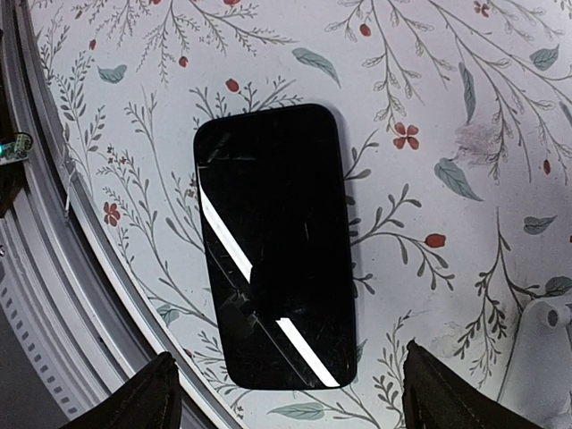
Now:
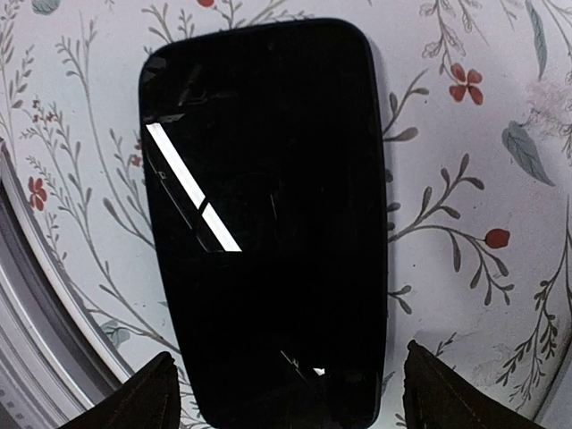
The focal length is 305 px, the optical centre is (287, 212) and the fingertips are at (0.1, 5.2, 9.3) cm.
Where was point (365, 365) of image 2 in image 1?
[343, 331]
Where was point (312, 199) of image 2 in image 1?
[302, 217]
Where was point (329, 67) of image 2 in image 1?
[310, 136]
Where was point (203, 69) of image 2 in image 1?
[231, 136]
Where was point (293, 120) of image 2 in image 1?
[289, 169]
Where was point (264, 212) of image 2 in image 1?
[274, 224]
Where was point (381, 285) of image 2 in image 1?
[348, 274]
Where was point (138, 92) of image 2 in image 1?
[193, 149]
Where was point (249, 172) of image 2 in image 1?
[264, 201]
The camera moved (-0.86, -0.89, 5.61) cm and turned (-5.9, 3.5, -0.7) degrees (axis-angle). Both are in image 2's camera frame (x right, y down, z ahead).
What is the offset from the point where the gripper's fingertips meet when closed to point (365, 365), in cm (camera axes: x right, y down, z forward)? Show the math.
In image 1: (343, 331)
Lens distortion: too large to triangulate
Depth by eye ≈ 9.4 cm
Right of the camera ≈ 2.7 cm
Down from the camera ≈ 5.3 cm
Offset = (right, down, depth) - fingertips = (2.7, 5.3, 9.4) - (0.1, 5.2, 9.3) = (2.6, 0.1, 0.1) cm
If I closed now, would that point be between the fingertips? maybe
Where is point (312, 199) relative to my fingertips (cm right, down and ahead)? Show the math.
In image 1: (302, 217)
Lens distortion: small
With the camera's turn undone = (302, 217) rotated by (5.9, -3.5, 0.7) degrees = (283, 186)
Parallax in x = 283 - 312 = -29 px
Pixels from centre = 283 - 287 = -4 px
Depth = (focal length * move right - pixels from centre * move ahead) / parallax = (305 * (-0.86) - (-4) * 5.61) / (-29) = (-262.3 - (-22.44)) / (-29) = -239.86 / (-29) = 8.3 cm
Right of the camera = (x - centre x) * depth / focal length = (312 - 287) * 8.3 / 305 = 0.7 cm
Down from the camera = (y - centre y) * depth / focal length = (199 - 212) * 8.3 / 305 = -0.4 cm
Offset = (right, down, depth) - fingertips = (0.7, -0.4, 8.3) - (0.1, 5.2, 9.3) = (0.6, -5.6, -1.0) cm
If I closed now, would that point be between the fingertips? no
